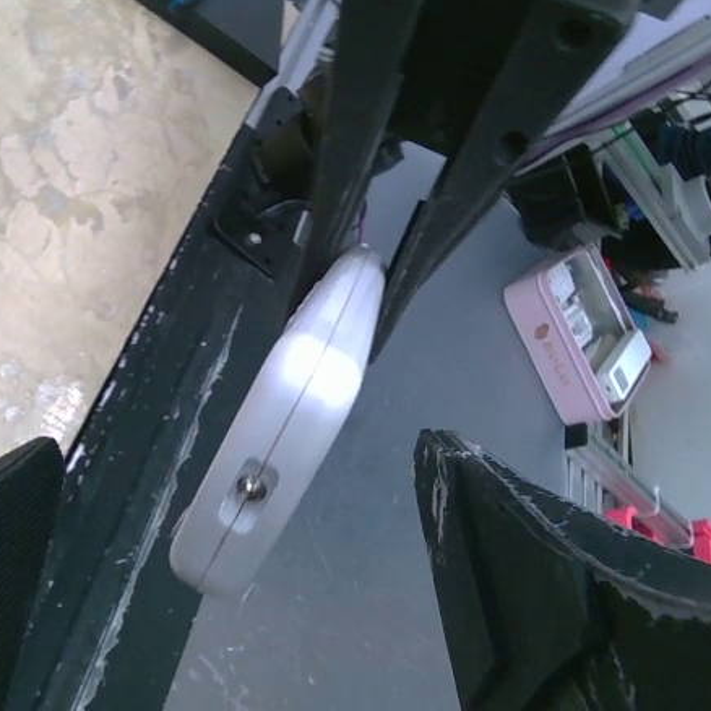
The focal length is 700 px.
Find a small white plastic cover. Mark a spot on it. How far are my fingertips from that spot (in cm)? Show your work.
Where the fingertips would meet: pixel (247, 442), depth ~ 14.8 cm
Small white plastic cover: pixel (296, 409), depth ~ 11.2 cm
Ahead = object depth - fingertip depth = 11.2 - 14.8 = -3.6 cm
Right of the fingertips ~ 1.0 cm
Down from the fingertips ~ -1.1 cm
Total distance = sqrt(ahead**2 + right**2 + down**2) = sqrt((-3.6)**2 + 1.0**2 + (-1.1)**2) = 3.9 cm
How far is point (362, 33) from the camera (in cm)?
17.0
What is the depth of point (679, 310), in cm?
311.1
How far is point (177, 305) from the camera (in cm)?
48.5
